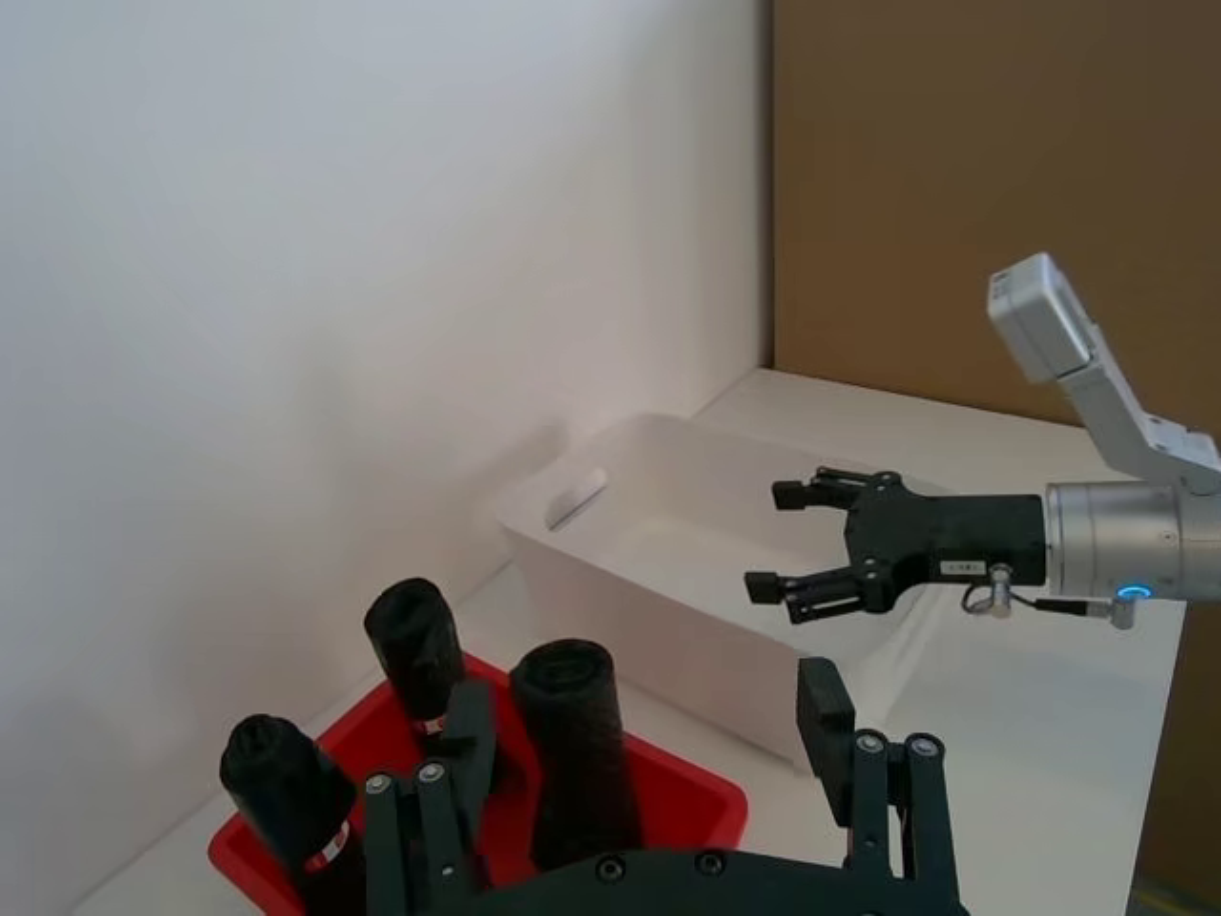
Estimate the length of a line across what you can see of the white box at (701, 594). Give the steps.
Physical span ≈ 21.6 cm
Edges: (654, 692), (774, 445)
Apparent span = √((774 - 654)² + (692 - 445)²) = 275 px
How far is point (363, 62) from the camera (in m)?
0.47
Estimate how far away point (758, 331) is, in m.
0.98
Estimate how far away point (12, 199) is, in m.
0.35
